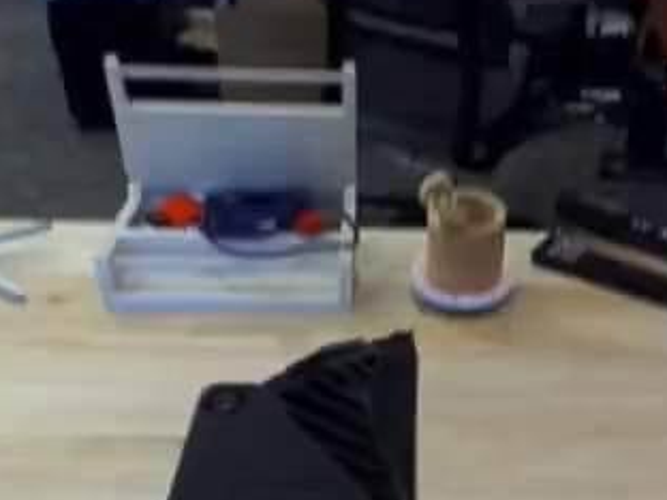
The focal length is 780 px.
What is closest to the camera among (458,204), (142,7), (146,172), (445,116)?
(458,204)

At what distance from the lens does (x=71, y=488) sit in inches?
17.48

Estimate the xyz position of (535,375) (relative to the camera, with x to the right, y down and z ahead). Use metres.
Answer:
(0.138, 0.085, 0.517)

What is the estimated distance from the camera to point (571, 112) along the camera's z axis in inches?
132.78

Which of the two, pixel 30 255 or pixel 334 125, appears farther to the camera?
pixel 30 255

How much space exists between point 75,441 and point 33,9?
517.8 cm

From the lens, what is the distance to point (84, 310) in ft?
1.970

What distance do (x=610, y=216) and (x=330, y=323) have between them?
23.7 cm

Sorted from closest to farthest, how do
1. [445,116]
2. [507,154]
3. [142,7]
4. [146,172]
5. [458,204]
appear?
[458,204] < [146,172] < [445,116] < [507,154] < [142,7]

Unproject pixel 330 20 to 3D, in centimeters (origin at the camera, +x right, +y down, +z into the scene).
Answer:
(-0.3, -59.3, 206.7)

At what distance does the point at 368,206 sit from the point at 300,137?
1859 mm

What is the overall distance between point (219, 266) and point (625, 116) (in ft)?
9.444

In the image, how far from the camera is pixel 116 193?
2.843 m

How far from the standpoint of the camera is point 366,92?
2081 mm

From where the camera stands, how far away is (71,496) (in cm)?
43.8

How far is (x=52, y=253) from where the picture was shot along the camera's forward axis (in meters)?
0.676

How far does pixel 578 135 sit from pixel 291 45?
120.6cm

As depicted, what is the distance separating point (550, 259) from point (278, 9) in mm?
2783

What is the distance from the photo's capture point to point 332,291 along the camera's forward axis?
23.64 inches

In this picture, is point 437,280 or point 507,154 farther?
point 507,154

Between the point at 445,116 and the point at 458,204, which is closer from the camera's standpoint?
the point at 458,204

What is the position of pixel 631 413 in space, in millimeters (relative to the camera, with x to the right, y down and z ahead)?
(192, 105, 479)

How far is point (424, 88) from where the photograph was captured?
196.4 cm
